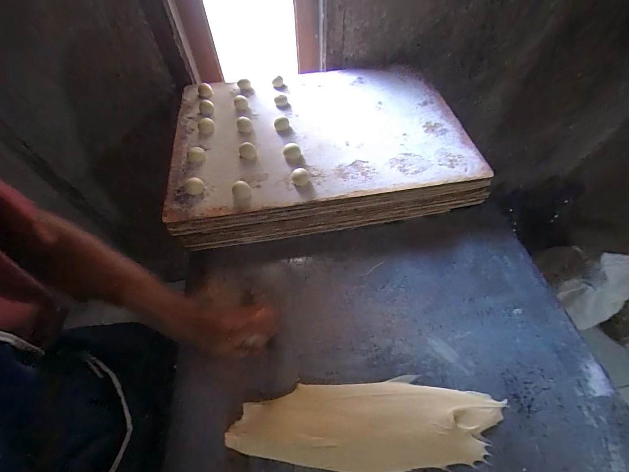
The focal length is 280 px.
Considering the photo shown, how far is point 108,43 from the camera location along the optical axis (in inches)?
27.85

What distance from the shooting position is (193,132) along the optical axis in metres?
0.61

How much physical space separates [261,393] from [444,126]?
2.042 feet

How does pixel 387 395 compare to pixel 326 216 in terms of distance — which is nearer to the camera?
pixel 387 395

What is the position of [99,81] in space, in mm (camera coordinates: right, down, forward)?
(-577, -416, 759)

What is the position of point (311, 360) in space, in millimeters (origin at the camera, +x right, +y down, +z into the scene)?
(-4, 189, 430)

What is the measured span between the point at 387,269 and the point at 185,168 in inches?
16.91

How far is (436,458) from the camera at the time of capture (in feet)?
1.17

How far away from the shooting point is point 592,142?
1206 millimetres

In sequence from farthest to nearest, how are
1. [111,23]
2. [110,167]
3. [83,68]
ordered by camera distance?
[110,167]
[83,68]
[111,23]

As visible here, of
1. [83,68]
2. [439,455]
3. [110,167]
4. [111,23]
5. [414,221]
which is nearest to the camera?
[439,455]

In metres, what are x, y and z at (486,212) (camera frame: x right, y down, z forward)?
(0.368, -0.050, 0.603)

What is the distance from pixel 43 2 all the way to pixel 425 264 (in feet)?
3.36

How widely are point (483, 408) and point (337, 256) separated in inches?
12.16

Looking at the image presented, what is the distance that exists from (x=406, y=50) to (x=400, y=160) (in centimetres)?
51.4

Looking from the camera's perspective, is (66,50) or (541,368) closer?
(541,368)

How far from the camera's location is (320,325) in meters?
0.46

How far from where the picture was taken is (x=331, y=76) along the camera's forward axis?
73.0cm

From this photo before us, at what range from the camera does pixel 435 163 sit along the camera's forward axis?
547 mm

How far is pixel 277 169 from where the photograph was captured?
0.54m

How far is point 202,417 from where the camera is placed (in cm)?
38.9

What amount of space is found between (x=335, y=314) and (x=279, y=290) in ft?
0.34
